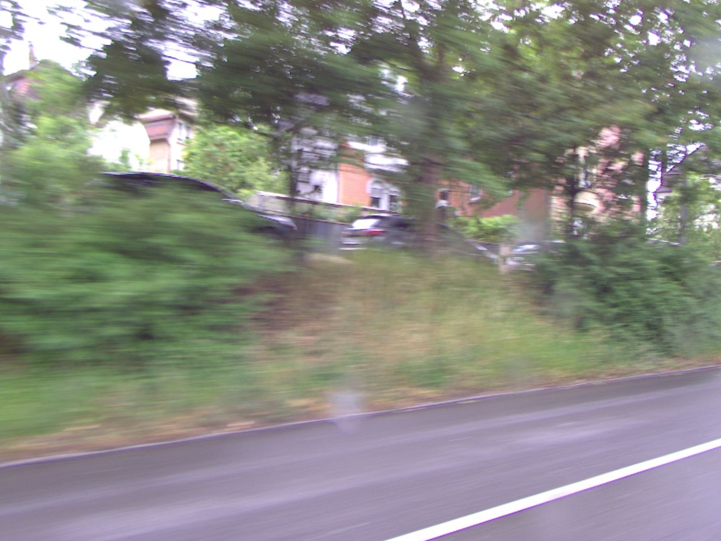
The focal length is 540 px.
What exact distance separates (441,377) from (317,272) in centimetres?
319

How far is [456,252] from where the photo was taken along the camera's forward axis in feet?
43.2

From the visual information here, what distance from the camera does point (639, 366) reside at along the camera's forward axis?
10559mm

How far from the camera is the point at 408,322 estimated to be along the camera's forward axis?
29.0ft

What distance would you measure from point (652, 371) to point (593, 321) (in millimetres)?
1432

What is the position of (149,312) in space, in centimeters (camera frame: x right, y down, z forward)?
(-236, 45, 598)

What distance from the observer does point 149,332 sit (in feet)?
21.4

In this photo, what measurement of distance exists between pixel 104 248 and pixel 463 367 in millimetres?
5362

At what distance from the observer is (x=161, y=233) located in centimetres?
617

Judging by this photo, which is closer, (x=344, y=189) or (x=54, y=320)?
(x=54, y=320)

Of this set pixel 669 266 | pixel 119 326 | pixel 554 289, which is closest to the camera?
pixel 119 326

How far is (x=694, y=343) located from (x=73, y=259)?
12353mm

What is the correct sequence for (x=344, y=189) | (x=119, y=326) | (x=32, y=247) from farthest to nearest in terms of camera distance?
(x=344, y=189), (x=32, y=247), (x=119, y=326)

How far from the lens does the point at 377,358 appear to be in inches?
309

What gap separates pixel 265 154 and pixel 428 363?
3787 mm

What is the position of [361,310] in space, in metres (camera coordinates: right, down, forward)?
(0.00, 0.67, 9.28)

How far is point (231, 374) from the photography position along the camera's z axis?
660cm

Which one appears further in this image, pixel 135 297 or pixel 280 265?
pixel 280 265

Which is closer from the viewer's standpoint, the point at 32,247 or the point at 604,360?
the point at 32,247

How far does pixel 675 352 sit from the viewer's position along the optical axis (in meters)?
11.8

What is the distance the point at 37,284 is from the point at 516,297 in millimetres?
8816

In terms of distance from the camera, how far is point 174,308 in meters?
6.82

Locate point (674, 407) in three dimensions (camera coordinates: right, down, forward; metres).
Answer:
(4.05, 1.70, 6.89)
